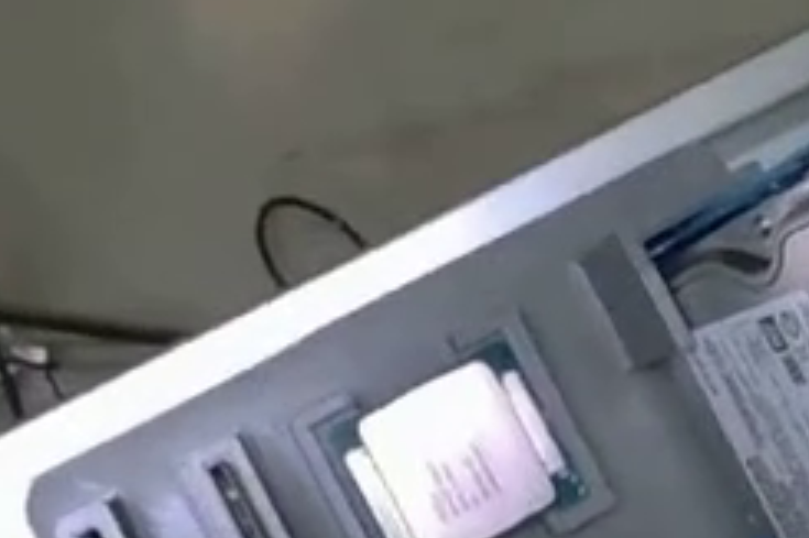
<question>How wide is the processor chip @ (457, 467) where the fingers would close on it? Measure in centimeters. No need to be exact. Reply in plain English.</question>
<answer>The processor chip @ (457, 467): about 5 cm.</answer>
